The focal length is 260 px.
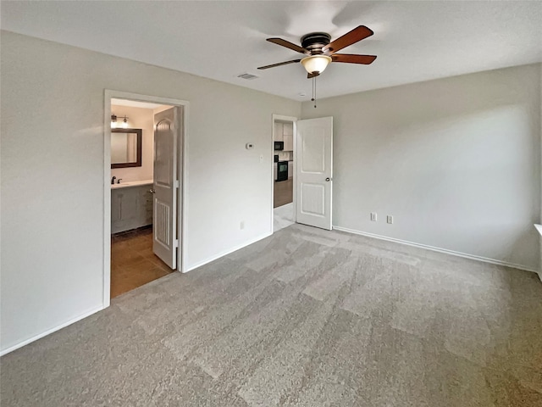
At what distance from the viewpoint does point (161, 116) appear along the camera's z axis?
11.5ft

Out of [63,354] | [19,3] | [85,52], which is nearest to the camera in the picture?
[19,3]

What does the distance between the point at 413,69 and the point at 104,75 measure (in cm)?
333

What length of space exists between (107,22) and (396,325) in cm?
330

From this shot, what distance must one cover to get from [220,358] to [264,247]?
2.29 metres

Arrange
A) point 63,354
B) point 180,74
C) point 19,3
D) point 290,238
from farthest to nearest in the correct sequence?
point 290,238
point 180,74
point 63,354
point 19,3

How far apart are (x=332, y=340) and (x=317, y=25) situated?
245cm

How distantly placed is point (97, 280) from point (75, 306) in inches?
10.5

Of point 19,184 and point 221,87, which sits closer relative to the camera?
point 19,184

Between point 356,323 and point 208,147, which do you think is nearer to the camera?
point 356,323

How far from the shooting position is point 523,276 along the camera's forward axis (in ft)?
10.2

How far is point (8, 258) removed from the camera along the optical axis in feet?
6.66

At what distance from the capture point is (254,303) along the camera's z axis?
8.56 ft

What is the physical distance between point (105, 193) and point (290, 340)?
2.15 meters

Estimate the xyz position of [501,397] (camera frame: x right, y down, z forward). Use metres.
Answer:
(1.39, 1.17, 1.59)

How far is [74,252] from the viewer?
93.9 inches

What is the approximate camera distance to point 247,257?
12.3ft

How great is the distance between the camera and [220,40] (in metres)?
2.26

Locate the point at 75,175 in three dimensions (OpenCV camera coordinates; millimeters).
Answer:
(-1724, -243, 2328)

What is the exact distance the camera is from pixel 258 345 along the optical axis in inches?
80.6

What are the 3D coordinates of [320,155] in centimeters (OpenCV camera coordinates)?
(92, -89, 491)

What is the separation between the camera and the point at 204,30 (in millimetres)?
2076

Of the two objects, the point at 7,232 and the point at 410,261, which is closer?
the point at 7,232
